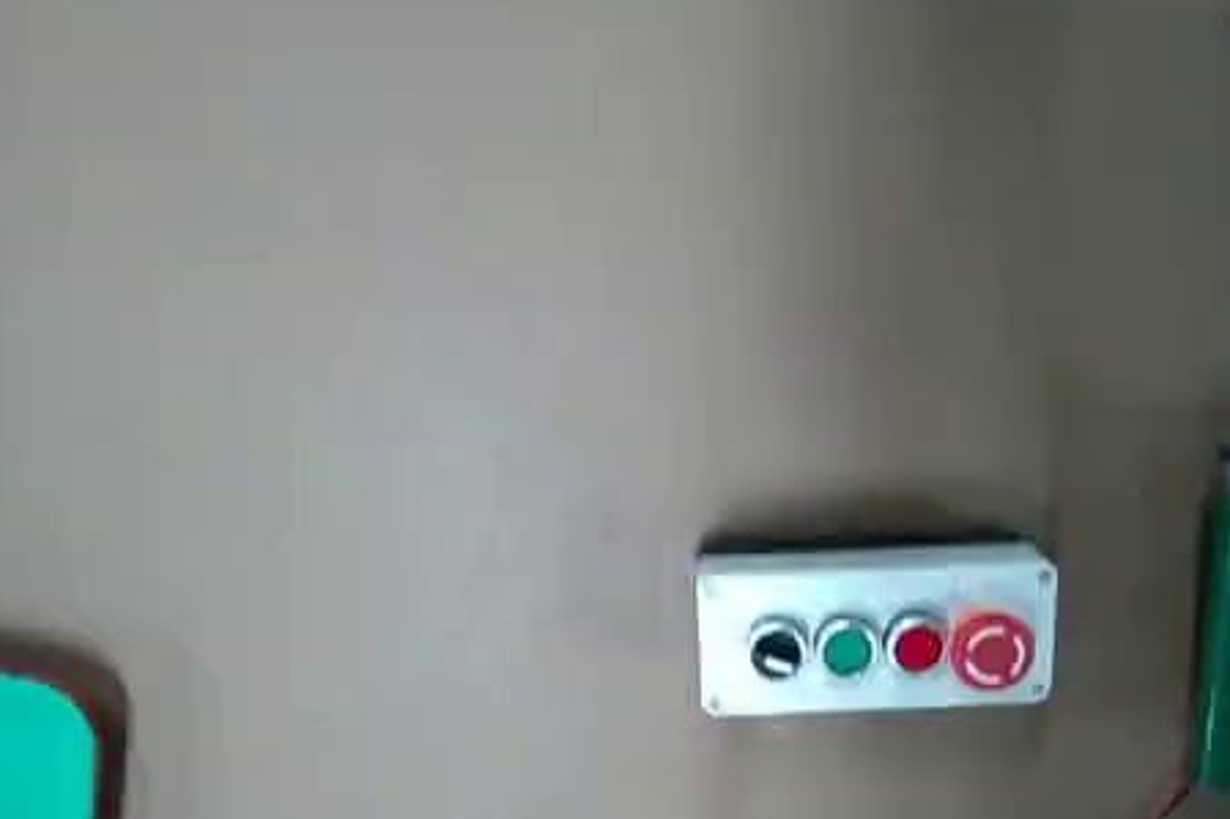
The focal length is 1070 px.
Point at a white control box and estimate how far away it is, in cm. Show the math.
Pixel: (924, 625)
Edges: (701, 636), (1054, 622)
Apparent size = √((1054 - 701)² + (636 - 622)²) = 353 px
True size ≈ 16.8 cm
Distance from the camera = focal length · true size / apparent size = 1070 · 16.8 / 353 = 50.9 cm
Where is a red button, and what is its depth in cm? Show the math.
Pixel: (993, 642)
Edges: (954, 650), (1034, 650)
Apparent size = 1034 - 954 = 80 px
True size ≈ 3.7 cm
Distance from the camera = focal length · true size / apparent size = 1070 · 3.7 / 80 = 49.5 cm
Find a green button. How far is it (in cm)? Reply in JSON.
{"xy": [845, 653], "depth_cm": 49.7}
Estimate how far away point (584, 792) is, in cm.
60.3
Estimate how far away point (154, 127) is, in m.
0.51
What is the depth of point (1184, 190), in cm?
51.5
